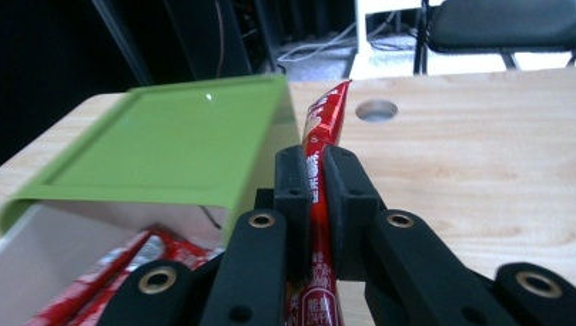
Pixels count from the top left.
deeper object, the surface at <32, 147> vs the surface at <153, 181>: The surface at <32, 147>.
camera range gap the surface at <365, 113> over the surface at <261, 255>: 0.322 metres.
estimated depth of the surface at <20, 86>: 0.707 metres.
